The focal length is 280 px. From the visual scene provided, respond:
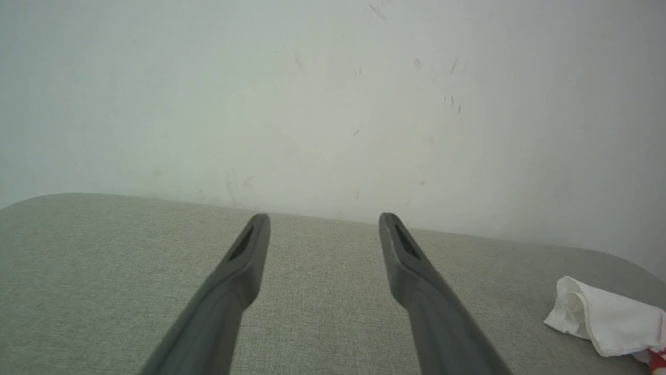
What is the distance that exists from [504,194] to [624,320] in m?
0.357

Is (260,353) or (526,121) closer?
(260,353)

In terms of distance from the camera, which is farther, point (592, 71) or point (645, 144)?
point (645, 144)

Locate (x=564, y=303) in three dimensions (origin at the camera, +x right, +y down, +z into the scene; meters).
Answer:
(0.250, 0.125, 0.295)

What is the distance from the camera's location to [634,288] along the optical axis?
0.397 meters

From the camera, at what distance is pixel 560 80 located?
1.608 feet

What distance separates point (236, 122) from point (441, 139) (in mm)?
390

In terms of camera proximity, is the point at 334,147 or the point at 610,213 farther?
the point at 610,213

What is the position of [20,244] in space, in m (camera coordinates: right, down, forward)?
(-0.351, 0.064, 0.300)

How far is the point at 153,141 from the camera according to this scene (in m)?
0.536

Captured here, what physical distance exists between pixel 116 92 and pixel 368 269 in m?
0.535

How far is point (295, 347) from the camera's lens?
0.229 m

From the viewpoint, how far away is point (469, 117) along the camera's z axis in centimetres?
51.9

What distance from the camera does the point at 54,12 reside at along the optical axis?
43.6 centimetres

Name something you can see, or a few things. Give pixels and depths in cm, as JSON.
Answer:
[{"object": "white sleeve", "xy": [608, 319], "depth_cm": 26.5}]

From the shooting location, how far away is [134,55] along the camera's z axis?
0.469 meters

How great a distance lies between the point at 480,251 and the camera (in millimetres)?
429

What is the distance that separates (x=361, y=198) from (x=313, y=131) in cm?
17.4
